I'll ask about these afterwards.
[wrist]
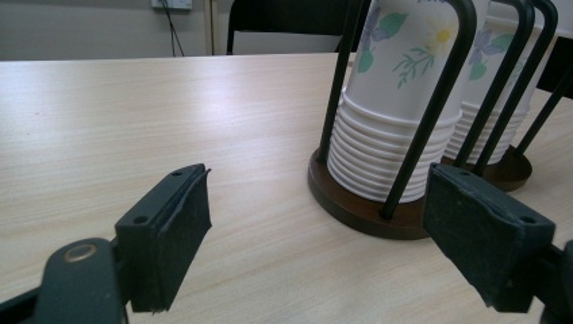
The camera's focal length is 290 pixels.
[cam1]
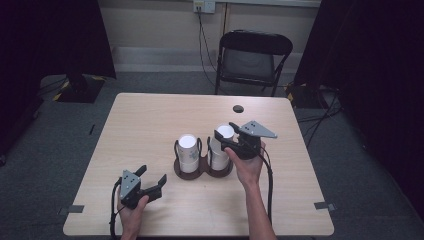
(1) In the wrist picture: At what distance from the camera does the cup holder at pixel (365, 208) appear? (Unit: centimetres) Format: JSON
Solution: {"answer_cm": 17.8}
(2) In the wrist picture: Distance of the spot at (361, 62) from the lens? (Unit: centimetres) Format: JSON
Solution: {"answer_cm": 16.4}
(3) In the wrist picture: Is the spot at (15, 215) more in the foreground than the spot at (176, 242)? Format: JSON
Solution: {"answer": false}
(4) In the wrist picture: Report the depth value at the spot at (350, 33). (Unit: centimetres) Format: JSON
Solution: {"answer_cm": 16.4}
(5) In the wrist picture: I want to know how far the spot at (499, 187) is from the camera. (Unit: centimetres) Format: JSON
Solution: {"answer_cm": 21.9}
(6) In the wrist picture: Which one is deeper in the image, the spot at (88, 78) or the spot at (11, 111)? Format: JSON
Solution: {"answer": "spot at (88, 78)"}
